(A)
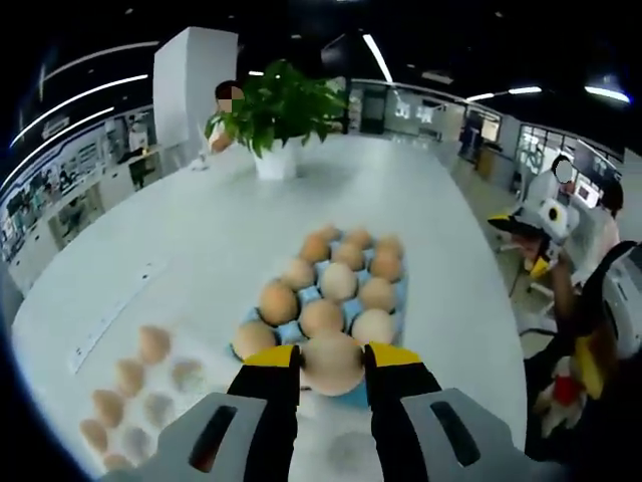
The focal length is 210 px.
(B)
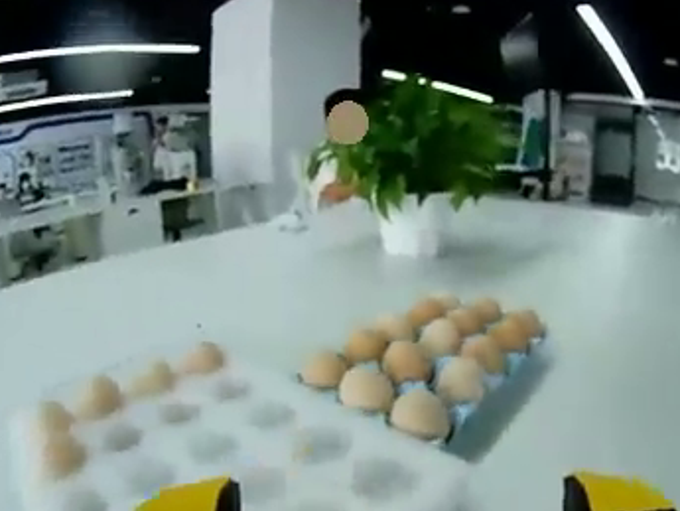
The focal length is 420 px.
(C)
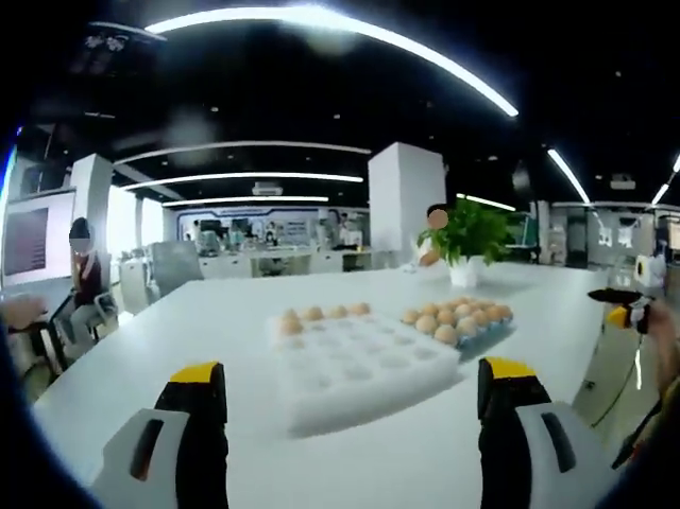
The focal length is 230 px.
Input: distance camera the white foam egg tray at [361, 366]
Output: Maybe 27 centimetres.
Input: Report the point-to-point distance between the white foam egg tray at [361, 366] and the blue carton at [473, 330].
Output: They're about 20 centimetres apart.
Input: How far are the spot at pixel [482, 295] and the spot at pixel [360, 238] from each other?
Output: ~340 centimetres
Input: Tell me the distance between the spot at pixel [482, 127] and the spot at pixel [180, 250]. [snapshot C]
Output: My estimate is 442 centimetres.
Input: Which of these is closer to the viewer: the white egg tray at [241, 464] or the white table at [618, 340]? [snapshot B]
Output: The white egg tray is closest.
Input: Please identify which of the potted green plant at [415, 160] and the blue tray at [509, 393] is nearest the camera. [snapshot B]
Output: Looks like the blue tray.
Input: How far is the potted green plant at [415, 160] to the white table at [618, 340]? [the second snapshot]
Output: Just about 45 centimetres.
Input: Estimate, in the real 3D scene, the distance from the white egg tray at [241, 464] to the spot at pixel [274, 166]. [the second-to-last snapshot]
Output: 328 centimetres or so.
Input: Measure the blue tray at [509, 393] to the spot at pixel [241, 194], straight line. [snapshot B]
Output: Looks like 336 centimetres.
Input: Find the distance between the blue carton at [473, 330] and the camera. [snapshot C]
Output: The camera is 33 centimetres from the blue carton at [473, 330].
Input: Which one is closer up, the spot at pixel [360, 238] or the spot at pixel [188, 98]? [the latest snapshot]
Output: That's the spot at pixel [188, 98].
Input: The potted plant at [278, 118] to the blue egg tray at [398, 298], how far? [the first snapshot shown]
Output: ~48 centimetres
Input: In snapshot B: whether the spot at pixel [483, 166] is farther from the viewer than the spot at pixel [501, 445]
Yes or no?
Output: yes
